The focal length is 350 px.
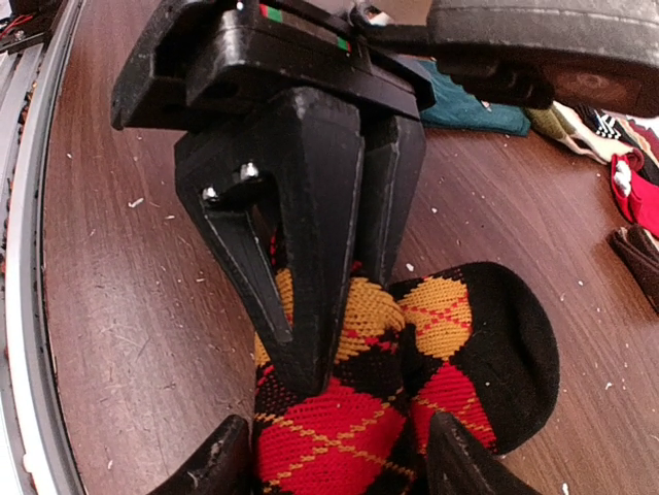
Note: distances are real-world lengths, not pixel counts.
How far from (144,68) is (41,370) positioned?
12.4 centimetres

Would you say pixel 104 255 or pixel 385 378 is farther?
pixel 104 255

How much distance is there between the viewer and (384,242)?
97mm

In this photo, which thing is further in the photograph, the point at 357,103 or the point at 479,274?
the point at 479,274

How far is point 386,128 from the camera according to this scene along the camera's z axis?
0.097m

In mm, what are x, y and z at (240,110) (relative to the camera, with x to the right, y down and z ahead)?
(-22, -31, 75)

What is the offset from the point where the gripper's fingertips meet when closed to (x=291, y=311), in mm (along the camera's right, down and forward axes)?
(-14, -36, 7)

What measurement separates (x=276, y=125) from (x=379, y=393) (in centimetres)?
7.3

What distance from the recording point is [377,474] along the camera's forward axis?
3.05 inches

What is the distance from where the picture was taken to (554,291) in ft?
0.571

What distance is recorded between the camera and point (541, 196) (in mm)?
217

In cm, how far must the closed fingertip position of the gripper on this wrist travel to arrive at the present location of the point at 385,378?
2.2

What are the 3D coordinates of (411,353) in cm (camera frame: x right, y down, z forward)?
(2.7, 3.9, 12.0)

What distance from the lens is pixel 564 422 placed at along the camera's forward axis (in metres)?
0.133

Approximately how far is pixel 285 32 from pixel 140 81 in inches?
1.45

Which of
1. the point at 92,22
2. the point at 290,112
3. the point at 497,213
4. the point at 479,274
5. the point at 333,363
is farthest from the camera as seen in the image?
the point at 92,22

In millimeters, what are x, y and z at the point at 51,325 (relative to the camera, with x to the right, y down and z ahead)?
(-120, 34, 112)

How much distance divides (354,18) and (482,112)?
19.8 cm

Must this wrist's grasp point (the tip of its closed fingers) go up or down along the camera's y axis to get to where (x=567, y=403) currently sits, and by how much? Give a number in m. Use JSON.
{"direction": "down", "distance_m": 0.026}

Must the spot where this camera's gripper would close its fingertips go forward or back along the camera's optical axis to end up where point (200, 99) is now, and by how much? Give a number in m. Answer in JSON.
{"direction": "back", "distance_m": 0.027}

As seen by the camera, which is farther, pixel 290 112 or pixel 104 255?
pixel 104 255

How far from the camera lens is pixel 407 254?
166 millimetres

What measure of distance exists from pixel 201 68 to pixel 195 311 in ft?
0.322

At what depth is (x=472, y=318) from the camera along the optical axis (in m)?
0.127

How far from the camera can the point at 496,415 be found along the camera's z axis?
10.6 centimetres

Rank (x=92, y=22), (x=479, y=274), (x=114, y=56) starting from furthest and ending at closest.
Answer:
(x=92, y=22), (x=114, y=56), (x=479, y=274)

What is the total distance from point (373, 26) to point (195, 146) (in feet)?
0.215
